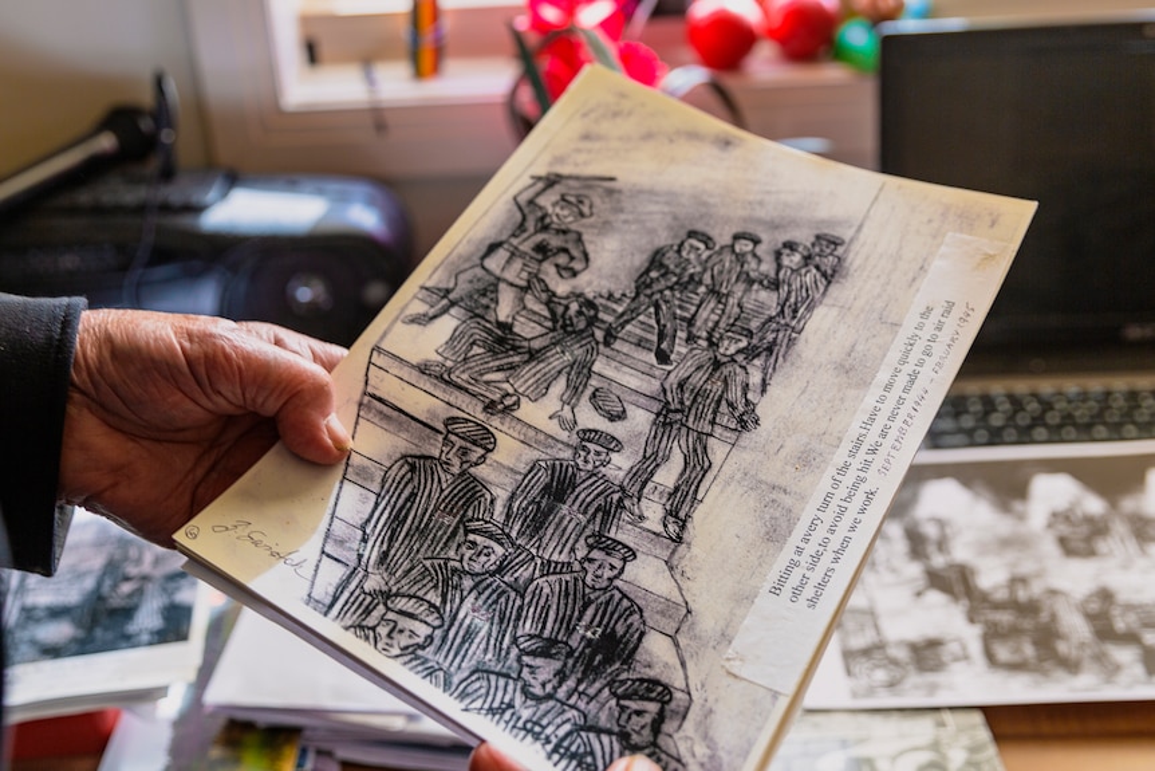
depth from camera for the taped paper strip
Give it in mm. Number only.
=> 632
depth from camera for point (978, 103)
Give it in mm. Number only.
=> 889
depth from camera for point (741, 661)
Give it in mm. Number only.
=> 603
depth from camera for point (910, 111)
Give it in mm. Number only.
=> 886
depth from camera for point (126, 385)
Give it in mm. Number only.
=> 670
Distance between point (741, 661) and point (126, 385) please
Give it in mm. Number only.
=> 274
Q: distance between point (910, 111) and the taped paper strip at (866, 472)? Give it in mm. Number only.
=> 320
